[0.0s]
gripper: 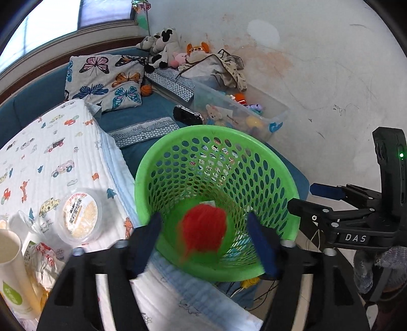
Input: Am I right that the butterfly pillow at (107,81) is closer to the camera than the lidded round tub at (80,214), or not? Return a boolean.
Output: False
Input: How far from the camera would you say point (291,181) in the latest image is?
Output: 262 millimetres.
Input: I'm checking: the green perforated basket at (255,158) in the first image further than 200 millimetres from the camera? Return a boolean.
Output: True
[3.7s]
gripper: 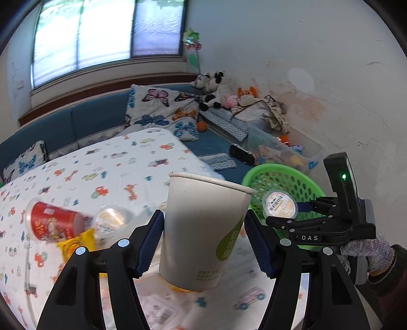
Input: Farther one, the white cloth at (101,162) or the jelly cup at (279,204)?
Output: The white cloth.
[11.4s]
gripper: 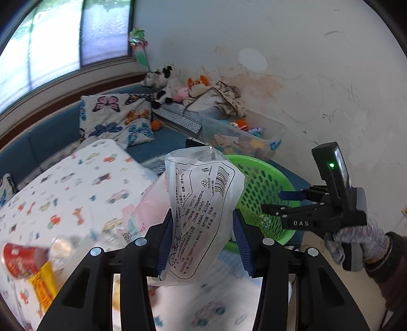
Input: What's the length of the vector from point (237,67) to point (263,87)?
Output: 212 millimetres.
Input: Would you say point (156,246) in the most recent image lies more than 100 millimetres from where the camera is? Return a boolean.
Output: False
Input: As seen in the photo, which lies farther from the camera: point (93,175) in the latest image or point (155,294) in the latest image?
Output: Point (93,175) in the latest image.
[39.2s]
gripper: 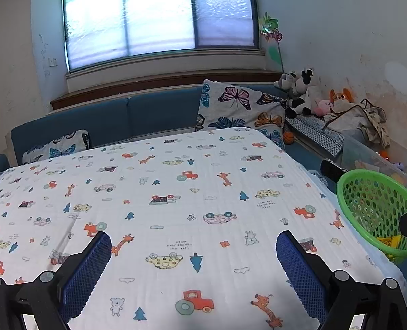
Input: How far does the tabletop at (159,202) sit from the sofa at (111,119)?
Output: 1123 millimetres.
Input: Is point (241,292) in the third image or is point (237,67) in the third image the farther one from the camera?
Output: Point (237,67) in the third image.
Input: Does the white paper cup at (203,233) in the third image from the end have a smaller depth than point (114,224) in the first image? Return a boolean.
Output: True
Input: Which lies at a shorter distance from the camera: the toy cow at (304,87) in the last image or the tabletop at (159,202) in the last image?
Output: The tabletop.
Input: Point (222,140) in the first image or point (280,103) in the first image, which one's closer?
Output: Point (222,140) in the first image.
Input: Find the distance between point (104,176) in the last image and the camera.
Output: 472 millimetres.
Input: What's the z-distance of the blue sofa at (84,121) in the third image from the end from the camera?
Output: 902 millimetres.
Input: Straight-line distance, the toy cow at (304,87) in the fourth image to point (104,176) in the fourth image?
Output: 1349 millimetres.
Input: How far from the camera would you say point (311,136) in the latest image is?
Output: 1166 millimetres.
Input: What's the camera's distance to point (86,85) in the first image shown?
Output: 670 millimetres.
